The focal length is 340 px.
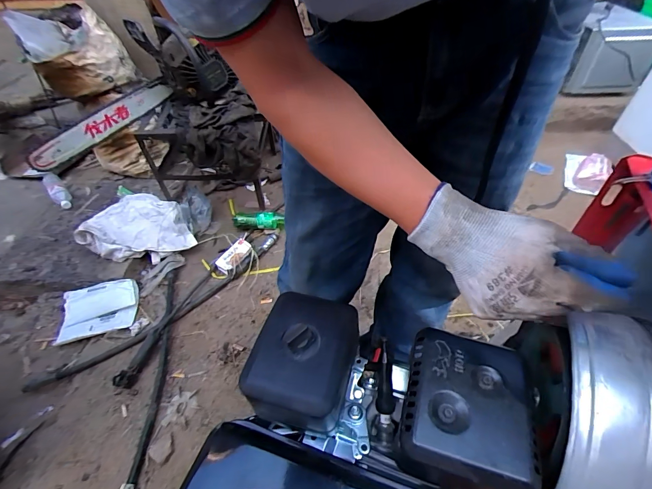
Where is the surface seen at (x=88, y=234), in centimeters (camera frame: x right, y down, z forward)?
(-75.7, -3.2, 108.9)

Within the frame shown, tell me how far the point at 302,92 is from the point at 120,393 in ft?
3.329

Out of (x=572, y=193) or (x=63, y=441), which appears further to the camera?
(x=572, y=193)

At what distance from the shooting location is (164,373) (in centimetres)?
95.3

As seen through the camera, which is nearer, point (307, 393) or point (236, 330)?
point (307, 393)

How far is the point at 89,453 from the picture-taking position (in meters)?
0.860

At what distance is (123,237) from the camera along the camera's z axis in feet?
3.684

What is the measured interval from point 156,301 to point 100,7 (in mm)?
1121

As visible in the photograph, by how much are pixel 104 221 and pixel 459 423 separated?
3.960 ft

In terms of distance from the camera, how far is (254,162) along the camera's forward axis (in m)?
1.101

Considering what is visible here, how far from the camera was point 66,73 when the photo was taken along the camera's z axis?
1.199 metres

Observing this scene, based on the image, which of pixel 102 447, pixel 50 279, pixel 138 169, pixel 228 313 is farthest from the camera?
pixel 138 169

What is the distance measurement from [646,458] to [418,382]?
0.537 ft

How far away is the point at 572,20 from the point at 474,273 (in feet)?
0.989

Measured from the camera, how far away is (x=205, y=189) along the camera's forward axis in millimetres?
1413

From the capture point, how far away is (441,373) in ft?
1.060

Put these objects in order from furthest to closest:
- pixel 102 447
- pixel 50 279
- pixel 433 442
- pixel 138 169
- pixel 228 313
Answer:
1. pixel 138 169
2. pixel 50 279
3. pixel 228 313
4. pixel 102 447
5. pixel 433 442

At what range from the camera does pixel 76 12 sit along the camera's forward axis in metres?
1.266

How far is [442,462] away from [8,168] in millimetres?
1805

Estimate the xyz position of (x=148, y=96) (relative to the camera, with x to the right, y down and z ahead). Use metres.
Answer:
(-0.573, -0.480, 1.107)

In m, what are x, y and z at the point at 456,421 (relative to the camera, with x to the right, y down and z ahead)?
(0.114, 0.155, 0.300)

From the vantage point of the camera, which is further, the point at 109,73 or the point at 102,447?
the point at 109,73

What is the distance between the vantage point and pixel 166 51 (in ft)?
3.330
